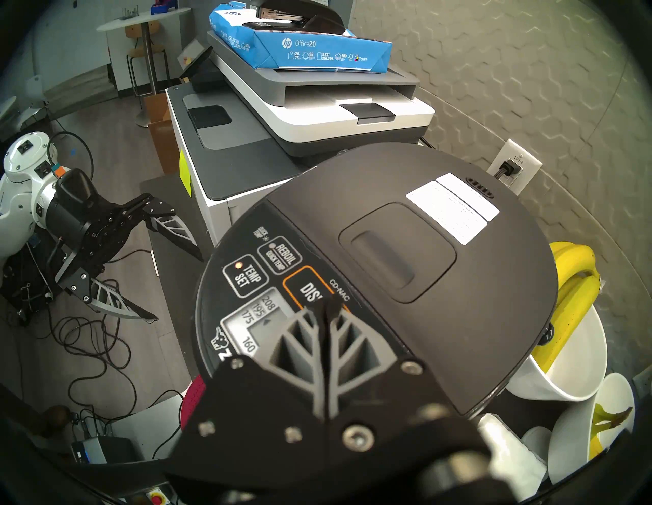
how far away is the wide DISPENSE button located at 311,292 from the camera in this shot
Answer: about 12.4 cm
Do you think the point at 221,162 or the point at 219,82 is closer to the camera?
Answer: the point at 221,162
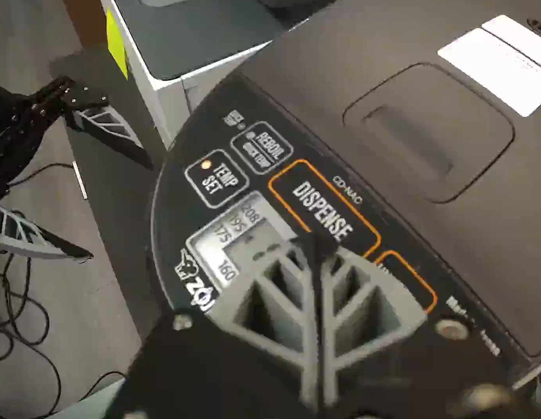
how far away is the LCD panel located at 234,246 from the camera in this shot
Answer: about 13.6 cm
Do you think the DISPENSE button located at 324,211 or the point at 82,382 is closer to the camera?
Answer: the DISPENSE button located at 324,211
